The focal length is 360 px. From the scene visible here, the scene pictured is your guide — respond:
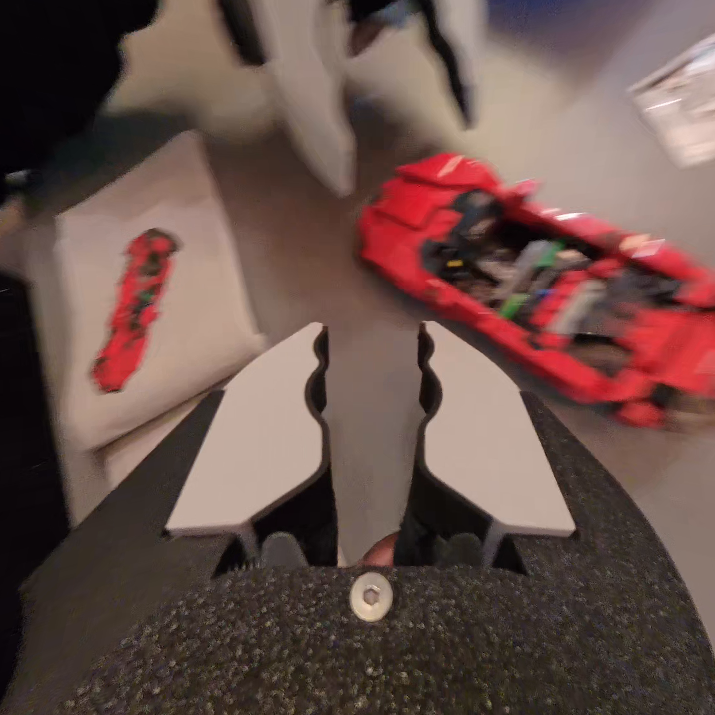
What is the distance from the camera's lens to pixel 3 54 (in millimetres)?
214

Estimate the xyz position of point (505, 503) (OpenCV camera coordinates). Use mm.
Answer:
(28, 27, 66)

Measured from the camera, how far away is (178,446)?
80mm

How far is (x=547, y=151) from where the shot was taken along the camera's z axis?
0.182 meters

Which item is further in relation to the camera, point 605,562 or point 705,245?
point 705,245

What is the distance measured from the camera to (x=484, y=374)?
0.098 metres

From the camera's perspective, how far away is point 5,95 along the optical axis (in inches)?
9.20

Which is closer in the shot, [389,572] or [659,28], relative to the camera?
[389,572]

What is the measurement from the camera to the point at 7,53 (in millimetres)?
215

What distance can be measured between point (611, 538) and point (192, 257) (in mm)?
255

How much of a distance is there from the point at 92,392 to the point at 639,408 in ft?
0.927

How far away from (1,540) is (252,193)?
0.264 m

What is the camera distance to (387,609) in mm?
51

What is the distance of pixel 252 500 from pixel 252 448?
1.3cm

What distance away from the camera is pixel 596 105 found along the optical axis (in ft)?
0.579

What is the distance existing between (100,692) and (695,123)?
0.885 ft

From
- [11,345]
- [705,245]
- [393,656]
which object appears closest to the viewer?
[393,656]

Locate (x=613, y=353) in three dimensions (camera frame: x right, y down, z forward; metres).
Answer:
(0.102, -0.002, 0.136)

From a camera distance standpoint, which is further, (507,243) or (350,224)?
(350,224)

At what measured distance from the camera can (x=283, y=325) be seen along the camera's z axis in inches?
8.57

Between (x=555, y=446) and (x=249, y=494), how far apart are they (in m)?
0.064

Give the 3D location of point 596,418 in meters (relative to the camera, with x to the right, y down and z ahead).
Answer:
(0.109, 0.028, 0.157)

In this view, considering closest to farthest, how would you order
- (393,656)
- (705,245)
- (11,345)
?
1. (393,656)
2. (705,245)
3. (11,345)
